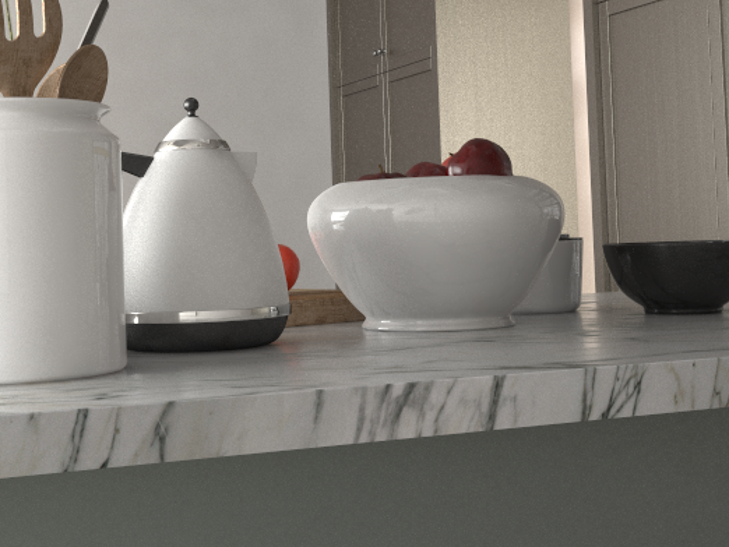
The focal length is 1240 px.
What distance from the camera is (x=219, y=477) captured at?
0.88m

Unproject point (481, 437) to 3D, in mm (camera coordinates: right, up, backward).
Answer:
(89, -125, -968)

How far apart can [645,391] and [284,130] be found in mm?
5679

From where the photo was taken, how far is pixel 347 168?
5.43 m

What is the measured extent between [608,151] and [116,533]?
2975 mm

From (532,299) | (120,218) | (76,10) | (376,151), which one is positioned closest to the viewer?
(120,218)

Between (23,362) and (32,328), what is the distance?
1.0 inches

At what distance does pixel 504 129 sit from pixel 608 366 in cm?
382

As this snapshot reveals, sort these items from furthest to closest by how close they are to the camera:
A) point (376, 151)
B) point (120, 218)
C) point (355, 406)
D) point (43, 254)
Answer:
point (376, 151), point (120, 218), point (43, 254), point (355, 406)

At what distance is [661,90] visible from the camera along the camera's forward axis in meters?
3.42

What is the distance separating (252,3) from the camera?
6.41 m

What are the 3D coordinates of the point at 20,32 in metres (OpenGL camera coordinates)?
(-0.25, 0.17, -0.88)

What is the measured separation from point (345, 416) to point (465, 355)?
0.71 feet

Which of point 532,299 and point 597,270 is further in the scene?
point 597,270

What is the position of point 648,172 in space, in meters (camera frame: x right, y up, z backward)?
(0.79, 0.28, -3.49)

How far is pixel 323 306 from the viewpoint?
1.42 meters

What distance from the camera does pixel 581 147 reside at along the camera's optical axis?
4.87 meters

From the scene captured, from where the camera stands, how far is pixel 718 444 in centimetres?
106

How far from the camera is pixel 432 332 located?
1252mm

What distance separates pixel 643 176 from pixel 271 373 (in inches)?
108

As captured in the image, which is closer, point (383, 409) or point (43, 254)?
point (383, 409)

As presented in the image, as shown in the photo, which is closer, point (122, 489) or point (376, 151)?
point (122, 489)

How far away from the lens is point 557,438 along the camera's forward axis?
996 millimetres
